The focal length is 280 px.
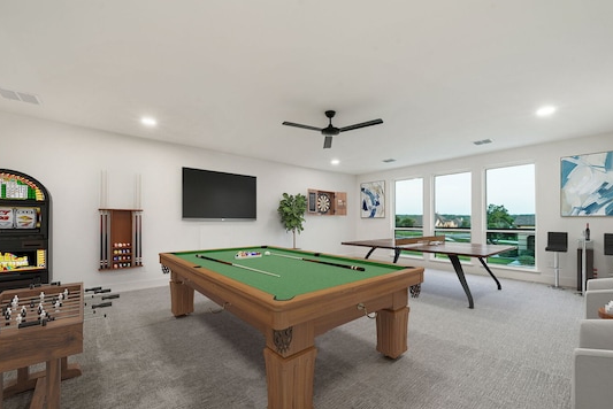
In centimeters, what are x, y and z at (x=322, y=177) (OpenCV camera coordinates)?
(47, -77, 804)

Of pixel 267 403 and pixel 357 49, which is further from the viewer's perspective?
pixel 357 49

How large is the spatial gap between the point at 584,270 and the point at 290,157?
5812 millimetres

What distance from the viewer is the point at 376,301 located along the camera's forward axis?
208 centimetres

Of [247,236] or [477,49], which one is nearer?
[477,49]

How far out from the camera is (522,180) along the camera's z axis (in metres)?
5.71

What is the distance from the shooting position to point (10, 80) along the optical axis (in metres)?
2.96

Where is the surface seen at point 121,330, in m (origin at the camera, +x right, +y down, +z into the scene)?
(-2.01, 1.37, 2.91)

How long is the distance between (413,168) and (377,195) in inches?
52.9

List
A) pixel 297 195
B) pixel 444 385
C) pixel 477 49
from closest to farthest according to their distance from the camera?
1. pixel 444 385
2. pixel 477 49
3. pixel 297 195

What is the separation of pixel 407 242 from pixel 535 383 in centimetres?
334

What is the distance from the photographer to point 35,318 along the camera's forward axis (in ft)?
4.85

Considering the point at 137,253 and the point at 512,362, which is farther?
the point at 137,253

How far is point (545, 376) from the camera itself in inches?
80.9

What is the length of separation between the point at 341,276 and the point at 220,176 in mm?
4416

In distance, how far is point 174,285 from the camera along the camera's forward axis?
10.9ft

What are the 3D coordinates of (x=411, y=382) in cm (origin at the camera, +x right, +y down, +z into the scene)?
(77, 130, 197)

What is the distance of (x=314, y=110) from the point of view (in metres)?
3.76

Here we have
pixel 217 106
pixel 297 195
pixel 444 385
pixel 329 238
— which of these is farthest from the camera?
pixel 329 238

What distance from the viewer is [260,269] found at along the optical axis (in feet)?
8.20

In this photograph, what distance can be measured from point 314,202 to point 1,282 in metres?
6.00

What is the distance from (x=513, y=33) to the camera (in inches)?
88.9

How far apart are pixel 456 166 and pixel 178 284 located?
6318mm
